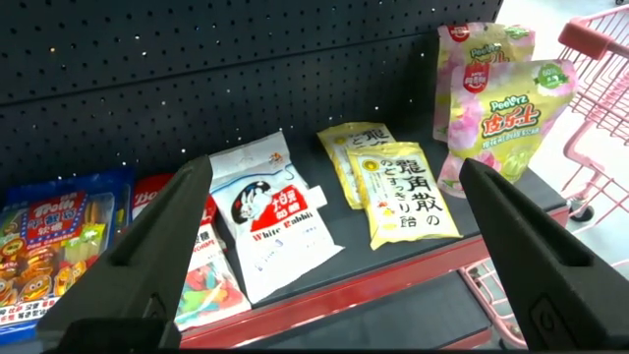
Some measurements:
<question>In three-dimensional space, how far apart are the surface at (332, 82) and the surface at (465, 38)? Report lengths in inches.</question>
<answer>Approx. 8.9 inches.</answer>
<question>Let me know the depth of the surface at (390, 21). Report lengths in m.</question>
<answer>Approx. 0.514 meters.</answer>
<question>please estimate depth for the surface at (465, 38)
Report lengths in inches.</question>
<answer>Approx. 20.6 inches.</answer>
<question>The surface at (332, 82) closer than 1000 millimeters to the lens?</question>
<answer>Yes.</answer>
